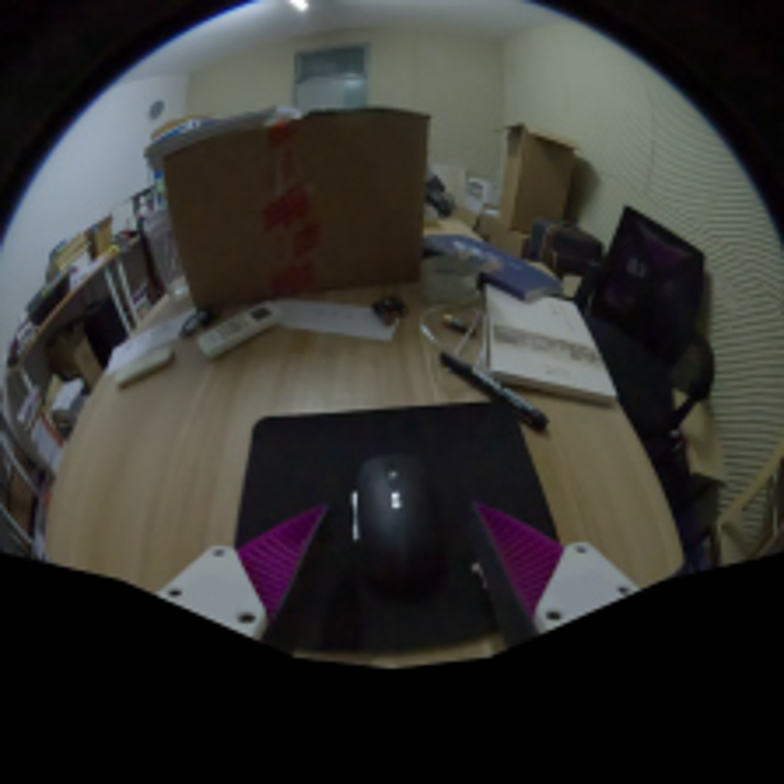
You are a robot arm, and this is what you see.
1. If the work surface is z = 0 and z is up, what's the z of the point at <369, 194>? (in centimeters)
Its height is 16.4 centimetres.
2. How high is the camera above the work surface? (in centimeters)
The camera is at 23.0 centimetres.
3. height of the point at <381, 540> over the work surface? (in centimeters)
It's 4.7 centimetres up.
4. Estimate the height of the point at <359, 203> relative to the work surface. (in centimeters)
It's 15.0 centimetres up.
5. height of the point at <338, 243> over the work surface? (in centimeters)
It's 8.6 centimetres up.
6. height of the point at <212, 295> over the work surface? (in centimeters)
It's 3.2 centimetres up.
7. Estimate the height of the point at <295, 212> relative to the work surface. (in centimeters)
It's 14.6 centimetres up.
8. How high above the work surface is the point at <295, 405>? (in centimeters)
Its height is 0.0 centimetres.
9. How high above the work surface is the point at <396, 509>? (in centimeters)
Its height is 5.2 centimetres.
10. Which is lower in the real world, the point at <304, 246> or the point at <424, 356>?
The point at <424, 356> is lower.
